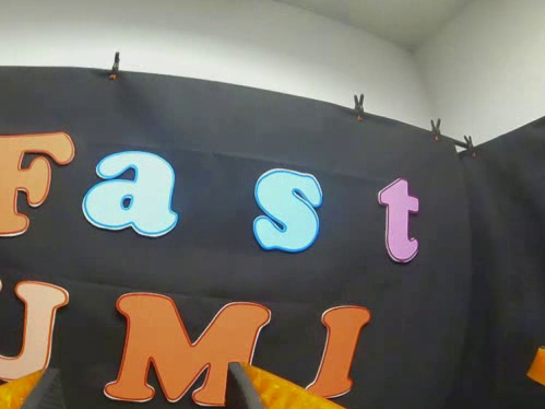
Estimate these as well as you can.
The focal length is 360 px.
Q: Looking at this photo, what's the depth of the surface at column 11, row 360 in cm?
A: I'd say 53.4 cm.
Q: Can you tell how far the surface at column 214, row 394 is from the camera in cm?
A: Its depth is about 67.7 cm.
Q: Say the depth of the surface at column 52, row 256. Use cm.
A: The surface at column 52, row 256 sits about 62.1 cm away.
Q: What's the distance from my viewpoint to the surface at column 190, row 278 in cm?
A: 71.3 cm, roughly.
Q: What's the distance to the surface at column 117, row 288 from the camera position in cm?
A: The camera is 65.5 cm from the surface at column 117, row 288.
Q: Is the surface at column 160, row 104 nearer to the point the photo was taken from than the surface at column 318, row 154?
A: Yep
Q: what's the real distance the surface at column 190, row 278 to the surface at column 117, row 288
Use cm.
A: Best guess: 15.8 cm.
